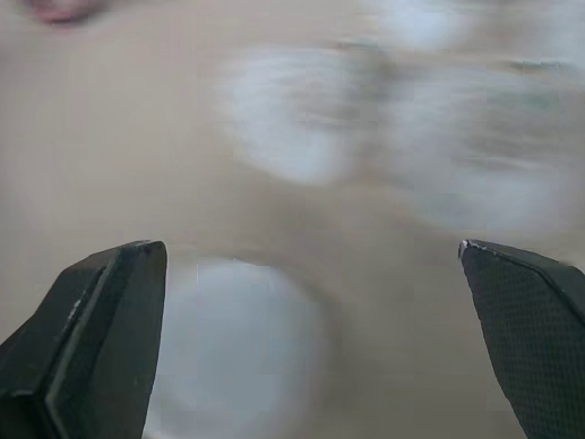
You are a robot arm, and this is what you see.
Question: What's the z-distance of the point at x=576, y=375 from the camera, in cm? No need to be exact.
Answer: 7 centimetres or so.

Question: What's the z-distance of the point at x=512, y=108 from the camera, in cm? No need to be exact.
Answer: 17 centimetres or so.

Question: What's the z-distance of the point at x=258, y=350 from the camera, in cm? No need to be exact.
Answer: 14 centimetres or so.

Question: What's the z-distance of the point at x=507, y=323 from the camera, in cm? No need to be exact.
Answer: 8 centimetres or so.

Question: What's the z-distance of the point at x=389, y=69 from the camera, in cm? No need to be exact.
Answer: 21 centimetres or so.

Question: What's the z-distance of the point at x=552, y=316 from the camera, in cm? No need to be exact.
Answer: 7 centimetres or so.

